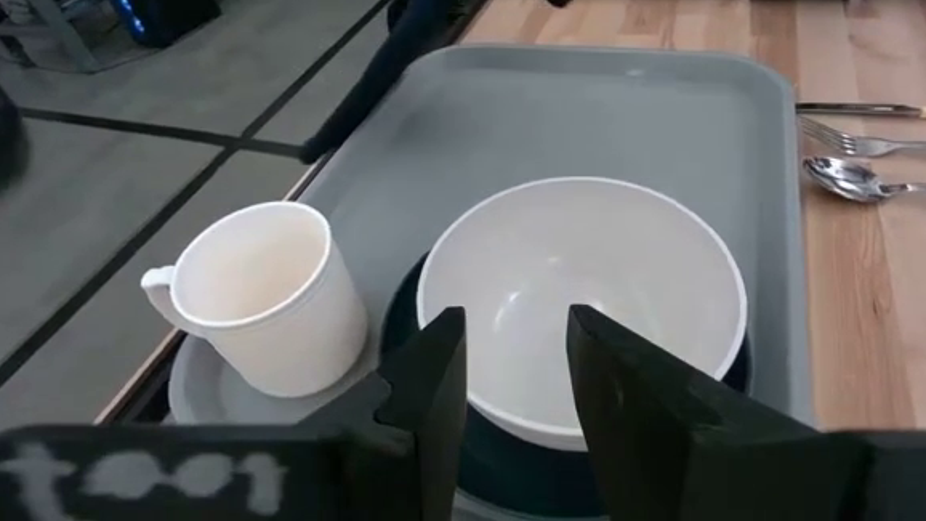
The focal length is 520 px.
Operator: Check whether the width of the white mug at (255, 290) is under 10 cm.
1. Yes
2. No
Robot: 1
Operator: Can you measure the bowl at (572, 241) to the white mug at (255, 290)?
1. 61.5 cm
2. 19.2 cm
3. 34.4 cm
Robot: 2
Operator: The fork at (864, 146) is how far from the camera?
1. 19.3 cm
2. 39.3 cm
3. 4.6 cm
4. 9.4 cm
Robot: 2
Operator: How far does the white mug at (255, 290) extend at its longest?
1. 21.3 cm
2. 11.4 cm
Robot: 2
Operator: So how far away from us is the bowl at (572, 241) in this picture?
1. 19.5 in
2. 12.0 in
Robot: 2
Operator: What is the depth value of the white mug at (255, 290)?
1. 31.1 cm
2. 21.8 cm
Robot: 1
